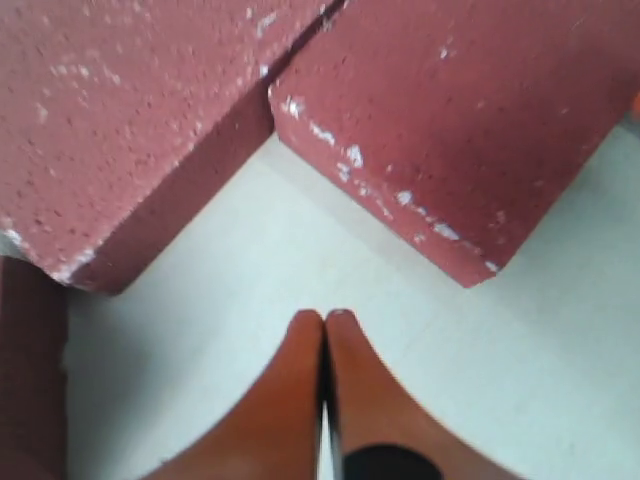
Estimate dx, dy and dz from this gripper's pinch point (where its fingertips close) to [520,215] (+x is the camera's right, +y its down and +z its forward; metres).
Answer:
(0.075, -0.033, 0.069)

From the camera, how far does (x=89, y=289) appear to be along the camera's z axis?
0.717ft

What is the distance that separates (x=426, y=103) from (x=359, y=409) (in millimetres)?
151

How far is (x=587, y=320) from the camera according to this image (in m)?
0.23

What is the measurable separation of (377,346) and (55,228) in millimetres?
149

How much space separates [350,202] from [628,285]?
0.14m

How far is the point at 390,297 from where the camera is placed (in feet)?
0.78

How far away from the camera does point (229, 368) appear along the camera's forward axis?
234mm

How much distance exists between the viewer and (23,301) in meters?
0.21

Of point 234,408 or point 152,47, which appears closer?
point 234,408

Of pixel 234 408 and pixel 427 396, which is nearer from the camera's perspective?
pixel 234 408

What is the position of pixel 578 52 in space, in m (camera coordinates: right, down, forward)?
(0.107, -0.068, 0.204)

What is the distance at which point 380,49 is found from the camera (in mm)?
207

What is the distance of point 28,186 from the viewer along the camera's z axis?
0.687ft

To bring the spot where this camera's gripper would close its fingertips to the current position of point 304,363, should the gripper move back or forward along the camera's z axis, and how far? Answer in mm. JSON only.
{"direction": "back", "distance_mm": 30}

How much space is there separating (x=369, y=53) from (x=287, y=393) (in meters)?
0.16

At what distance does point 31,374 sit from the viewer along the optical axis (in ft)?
0.67

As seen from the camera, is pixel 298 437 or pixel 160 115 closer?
pixel 298 437

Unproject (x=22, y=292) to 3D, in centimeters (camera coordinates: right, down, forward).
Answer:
(-12.6, 3.2, 21.2)

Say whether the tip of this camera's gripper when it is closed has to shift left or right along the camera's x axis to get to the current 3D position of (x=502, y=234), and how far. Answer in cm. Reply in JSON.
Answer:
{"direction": "right", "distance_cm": 6.8}

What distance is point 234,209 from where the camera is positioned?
25.5cm

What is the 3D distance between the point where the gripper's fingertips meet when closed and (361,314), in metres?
0.12

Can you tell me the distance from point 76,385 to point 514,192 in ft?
0.70

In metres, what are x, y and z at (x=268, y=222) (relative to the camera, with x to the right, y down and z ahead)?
(-0.026, 0.002, 0.252)
